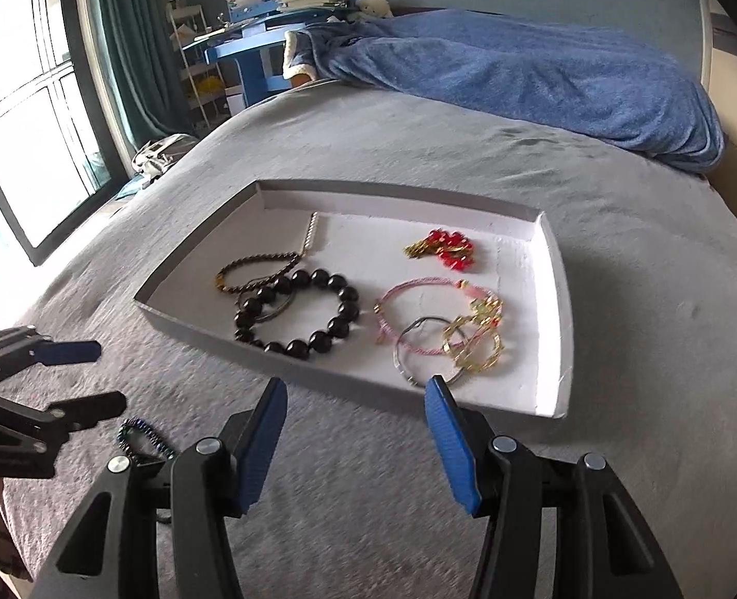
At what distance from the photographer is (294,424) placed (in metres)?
0.17

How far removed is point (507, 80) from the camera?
2.083ft

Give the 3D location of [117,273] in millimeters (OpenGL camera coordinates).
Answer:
(-284, 32, -278)

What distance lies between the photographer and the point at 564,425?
0.494 ft

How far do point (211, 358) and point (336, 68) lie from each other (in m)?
0.94

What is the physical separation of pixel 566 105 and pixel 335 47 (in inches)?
27.95

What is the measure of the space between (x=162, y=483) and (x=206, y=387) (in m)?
0.14

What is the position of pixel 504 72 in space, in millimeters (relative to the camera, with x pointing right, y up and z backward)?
(368, 602, -628)

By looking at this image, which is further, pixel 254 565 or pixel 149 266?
pixel 149 266

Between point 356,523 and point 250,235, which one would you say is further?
point 250,235

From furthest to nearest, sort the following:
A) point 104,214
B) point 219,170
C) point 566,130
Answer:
point 104,214
point 566,130
point 219,170

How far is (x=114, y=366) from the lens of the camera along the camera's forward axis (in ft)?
0.64

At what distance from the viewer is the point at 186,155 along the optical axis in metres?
0.51

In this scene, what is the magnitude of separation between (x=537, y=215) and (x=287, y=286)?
216 millimetres

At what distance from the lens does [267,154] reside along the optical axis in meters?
0.46

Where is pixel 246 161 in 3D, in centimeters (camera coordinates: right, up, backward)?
(-19.1, 22.0, -44.6)

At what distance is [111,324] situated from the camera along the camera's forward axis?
22.8 centimetres

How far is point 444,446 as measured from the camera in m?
0.09

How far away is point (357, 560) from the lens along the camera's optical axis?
11.2 centimetres

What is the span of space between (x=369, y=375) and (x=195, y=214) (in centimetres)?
30.4

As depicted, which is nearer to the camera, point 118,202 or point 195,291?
point 195,291

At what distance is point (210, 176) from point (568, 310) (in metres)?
0.48

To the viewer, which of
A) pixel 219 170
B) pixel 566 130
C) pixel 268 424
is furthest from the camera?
pixel 566 130
